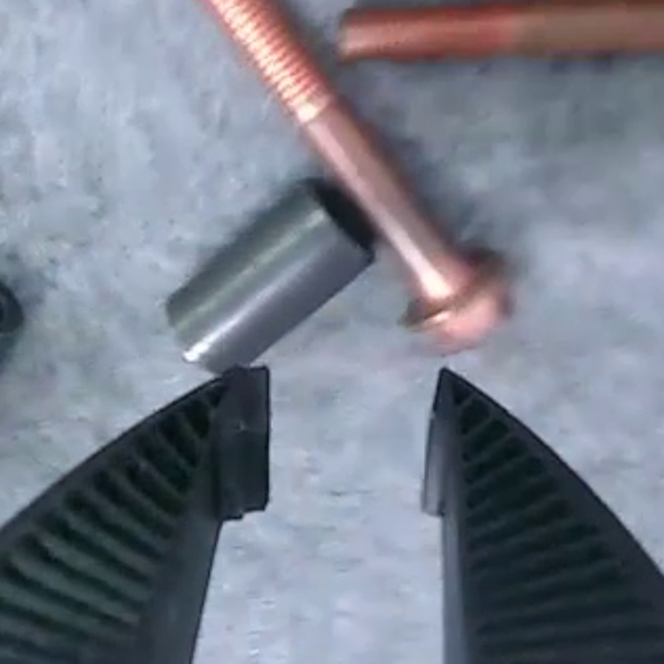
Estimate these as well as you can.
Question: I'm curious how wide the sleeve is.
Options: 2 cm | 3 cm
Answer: 2 cm

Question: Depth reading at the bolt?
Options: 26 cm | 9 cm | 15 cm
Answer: 15 cm

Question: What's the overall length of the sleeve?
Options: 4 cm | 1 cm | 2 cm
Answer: 4 cm

